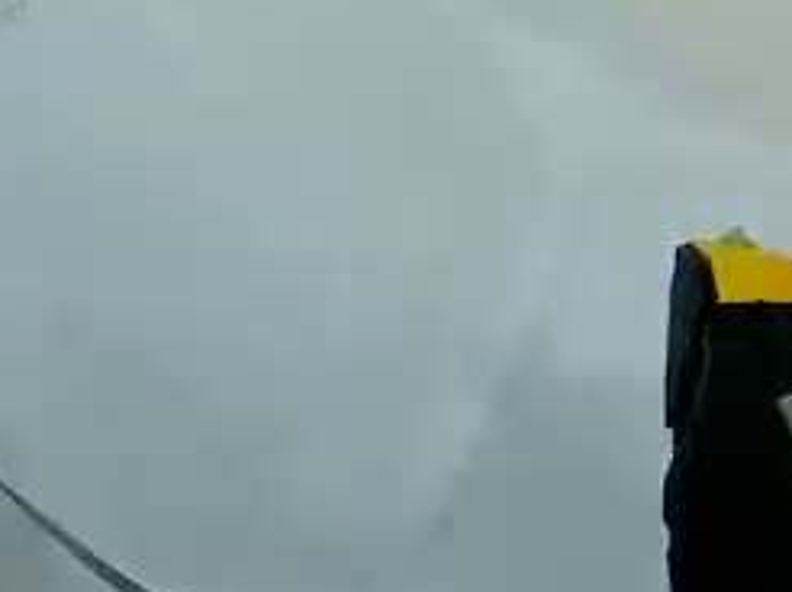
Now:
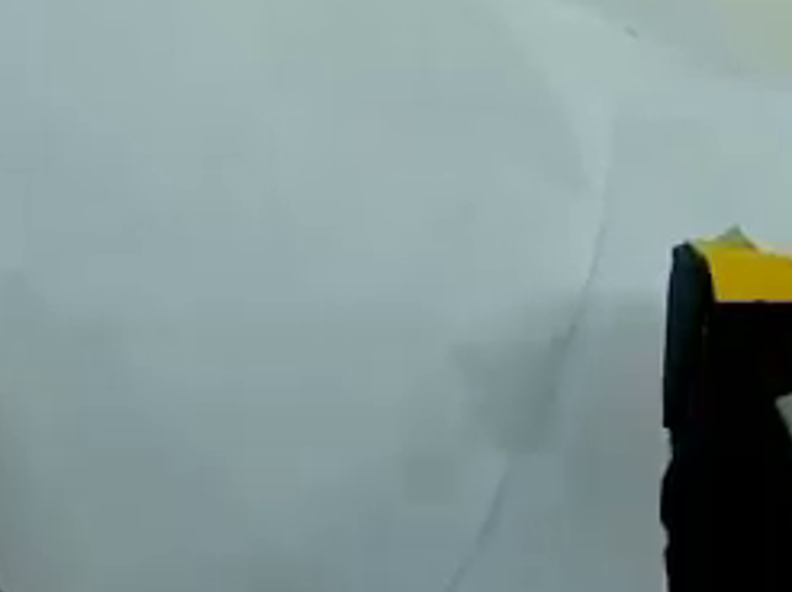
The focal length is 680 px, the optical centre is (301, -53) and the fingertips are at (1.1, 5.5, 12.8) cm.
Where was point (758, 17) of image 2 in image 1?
[734, 59]
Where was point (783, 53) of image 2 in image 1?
[757, 91]
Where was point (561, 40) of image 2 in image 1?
[548, 85]
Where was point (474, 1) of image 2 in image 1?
[469, 50]
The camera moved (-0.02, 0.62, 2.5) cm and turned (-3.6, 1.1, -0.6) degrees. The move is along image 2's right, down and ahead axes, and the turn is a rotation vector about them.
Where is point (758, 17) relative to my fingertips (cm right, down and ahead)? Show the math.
Match in image 1: (734, 59)
Lens distortion: too large to triangulate
Estimated depth ≈ 19.6 cm
Right of the camera ≈ 15.8 cm
Down from the camera ≈ 2.4 cm
Offset = (right, down, depth) − fingertips = (15.8, 2.4, 19.6) − (1.1, 5.5, 12.8) = (14.7, -3.1, 6.8) cm
Between the fingers? no
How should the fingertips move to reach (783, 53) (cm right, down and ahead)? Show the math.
Match in image 1: (757, 91)
Lens distortion: too large to triangulate
Estimated depth ≈ 17.9 cm
Right of the camera ≈ 15.8 cm
Down from the camera ≈ 3.4 cm
Offset = (right, down, depth) − fingertips = (15.8, 3.4, 17.9) − (1.1, 5.5, 12.8) = (14.7, -2.1, 5.1) cm
Between the fingers? no
